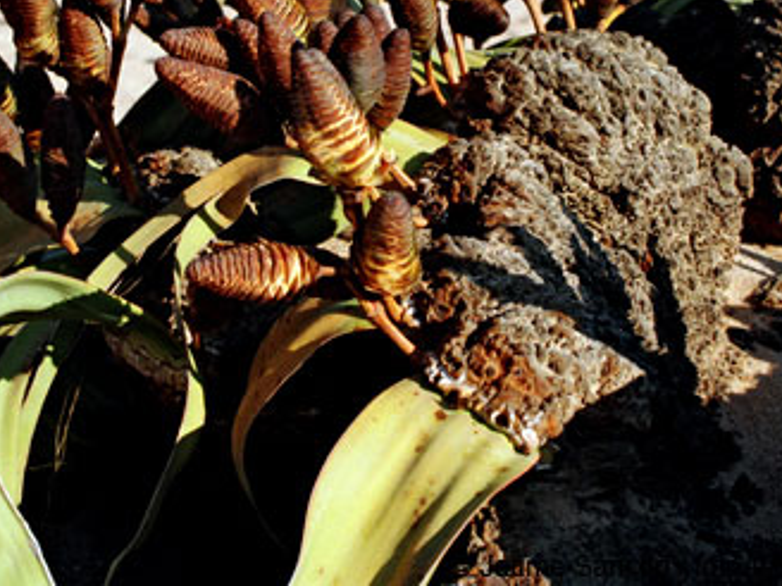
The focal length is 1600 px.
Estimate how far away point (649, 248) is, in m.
1.07
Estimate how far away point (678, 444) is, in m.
1.02
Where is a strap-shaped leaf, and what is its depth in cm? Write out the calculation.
Position in the image: (289, 360)
Endpoints: (232, 458), (332, 301)
Size in pixels = √((332 − 232)² + (458 − 301)²) = 186 px
Real size ≈ 10.9 cm
Distance = focal length × real size / size in pixels = 1600 × 10.9 / 186 = 93.8 cm
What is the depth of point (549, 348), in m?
0.95
